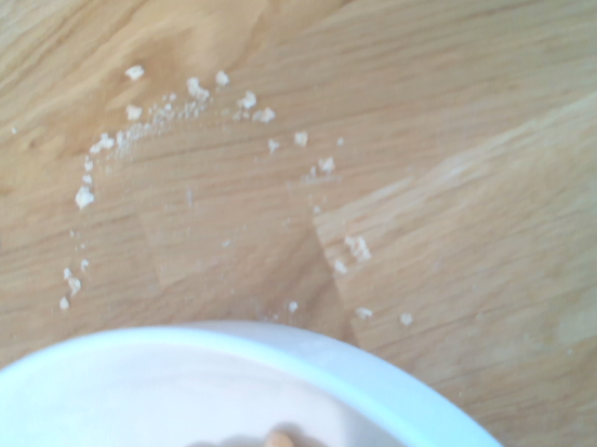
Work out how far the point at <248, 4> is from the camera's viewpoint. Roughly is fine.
About 0.19 meters
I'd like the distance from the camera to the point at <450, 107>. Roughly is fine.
About 0.16 meters
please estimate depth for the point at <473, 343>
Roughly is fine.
About 0.15 meters
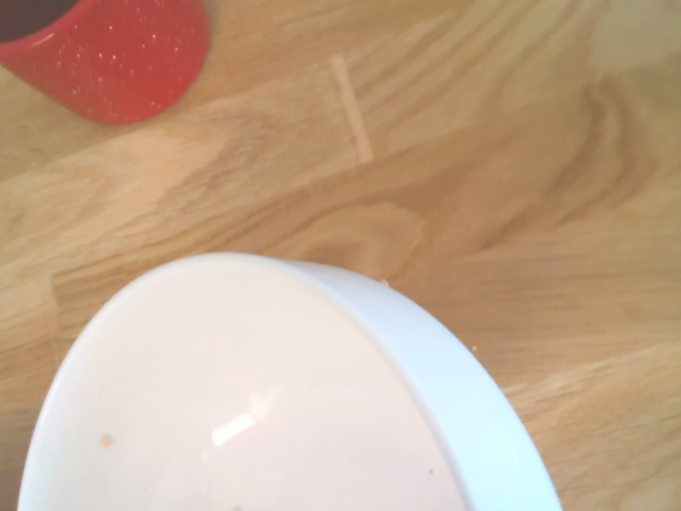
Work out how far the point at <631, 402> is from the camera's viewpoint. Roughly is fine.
About 0.23 meters
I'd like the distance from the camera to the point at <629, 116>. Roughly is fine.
About 0.26 meters
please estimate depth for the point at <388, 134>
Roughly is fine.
About 0.28 meters
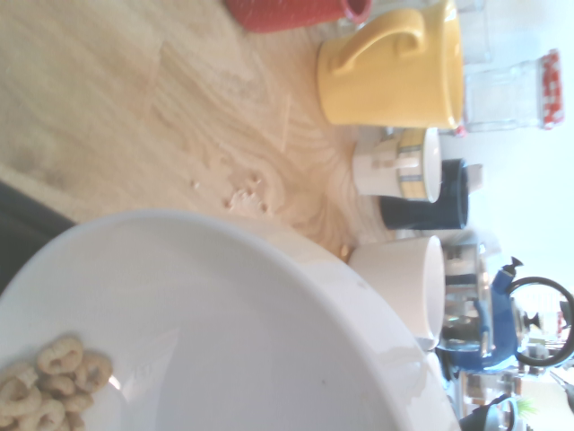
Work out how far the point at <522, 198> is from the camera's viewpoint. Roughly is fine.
About 0.88 meters
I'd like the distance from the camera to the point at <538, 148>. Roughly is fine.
About 0.78 meters
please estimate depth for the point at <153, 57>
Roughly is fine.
About 0.28 meters
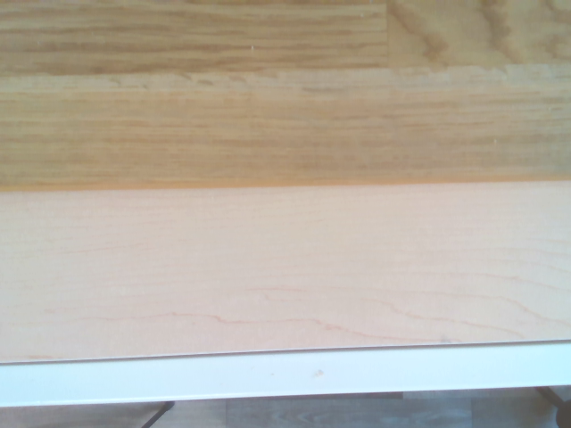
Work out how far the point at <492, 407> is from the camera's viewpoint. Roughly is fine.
About 0.57 meters
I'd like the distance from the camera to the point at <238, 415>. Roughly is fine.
About 0.58 meters
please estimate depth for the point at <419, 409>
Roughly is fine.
About 0.57 meters
